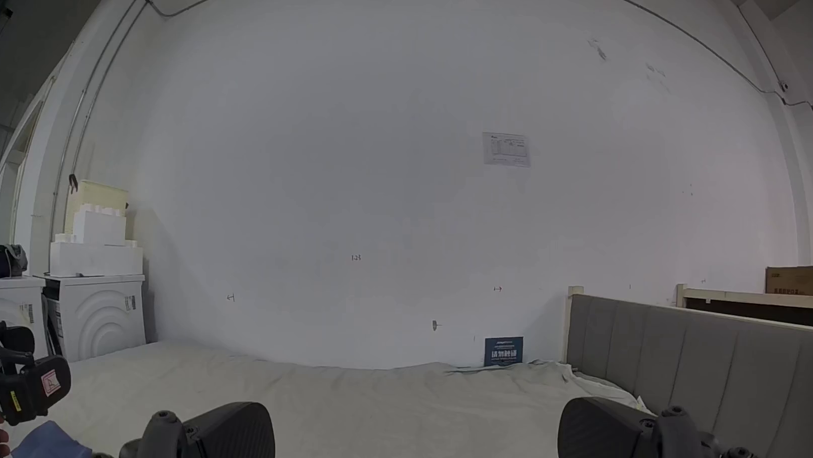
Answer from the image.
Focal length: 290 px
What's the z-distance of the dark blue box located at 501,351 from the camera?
Approx. 1202 mm.
